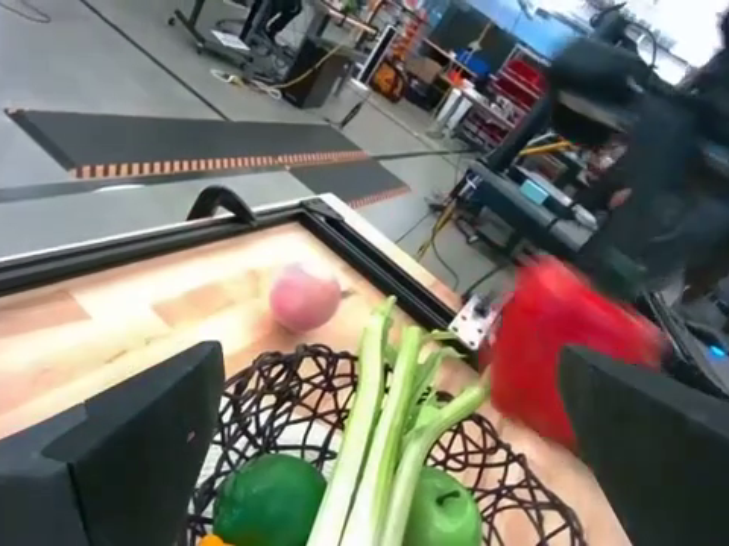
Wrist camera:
**If a robot cleared objects in order of distance from the camera, farthest first, would the pink fruit seen at 306,290 be cleared before the green apple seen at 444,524?**
Yes

**Claim one: the pink fruit seen at 306,290 sits left of the green apple. Claim two: the pink fruit seen at 306,290 sits right of the green apple. Which claim is true, the first claim or the second claim?**
The first claim

**Relative to the gripper in the camera image, which side does the green apple leave unoccupied, left or right?**
Left

**If this photo were flipped upside down, would the green apple appear above the pink fruit seen at 306,290?**
Yes

